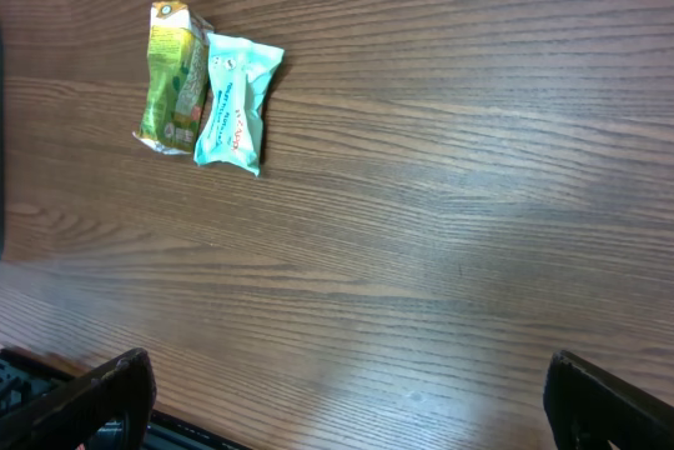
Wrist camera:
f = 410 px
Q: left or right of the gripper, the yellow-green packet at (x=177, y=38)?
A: Left
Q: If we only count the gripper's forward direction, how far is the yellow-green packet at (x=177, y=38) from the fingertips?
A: 12.9 in
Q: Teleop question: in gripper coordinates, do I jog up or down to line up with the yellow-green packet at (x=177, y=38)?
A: Up
